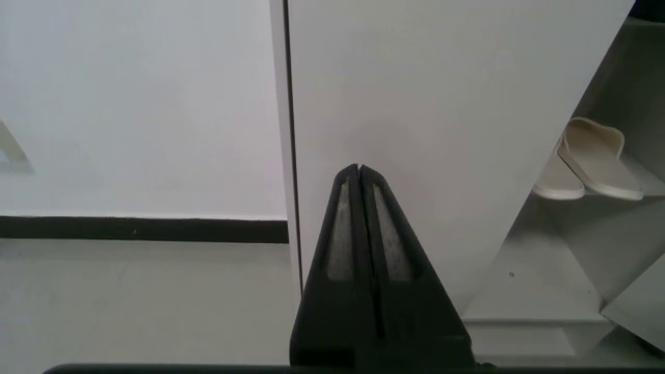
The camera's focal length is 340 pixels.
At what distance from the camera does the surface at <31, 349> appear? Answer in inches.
Approximately 26.6 inches.
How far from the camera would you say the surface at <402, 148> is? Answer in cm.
Approximately 33.1 centimeters.
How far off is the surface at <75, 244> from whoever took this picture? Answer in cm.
Approximately 84.3 centimeters.
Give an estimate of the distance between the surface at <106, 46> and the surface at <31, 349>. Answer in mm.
Approximately 604 millimeters.
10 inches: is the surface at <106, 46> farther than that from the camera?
Yes.
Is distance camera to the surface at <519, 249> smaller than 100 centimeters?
Yes.
